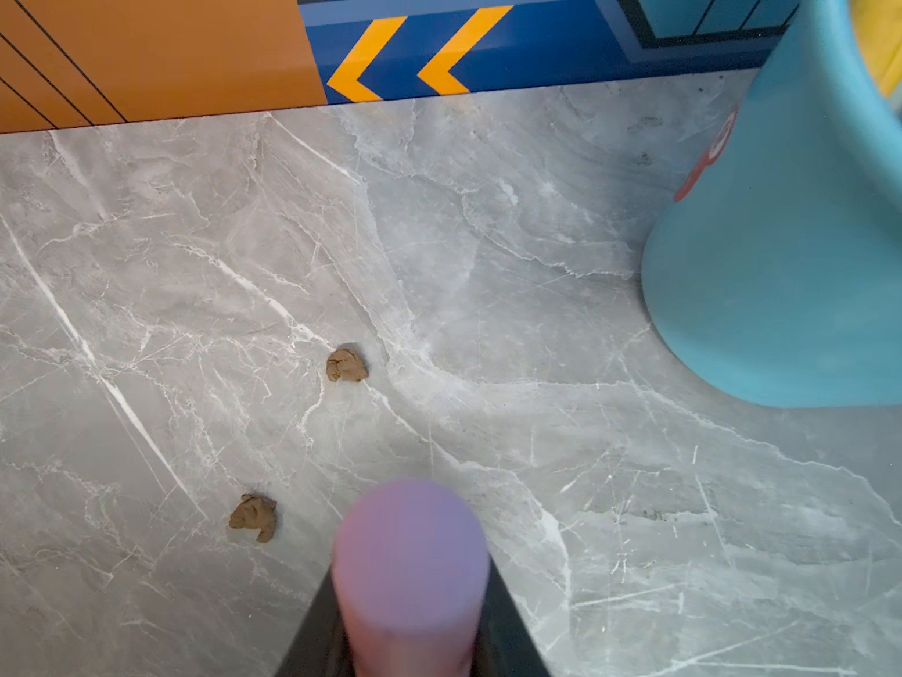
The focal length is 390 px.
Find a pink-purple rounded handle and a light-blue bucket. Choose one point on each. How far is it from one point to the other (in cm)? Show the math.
Pink-purple rounded handle: at (436, 565), depth ≈ 6.2 cm
Light-blue bucket: at (816, 255), depth ≈ 14.8 cm
Gap across the image ≈ 16.2 cm
Depth gap = 14.8 - 6.2 = 8.6 cm
Total distance = √(gap across the image² + depth gap²) = √(16.2² + 8.6²) = 18.3 cm
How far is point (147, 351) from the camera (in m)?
0.302
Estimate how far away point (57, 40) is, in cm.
31.1
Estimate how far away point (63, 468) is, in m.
0.283
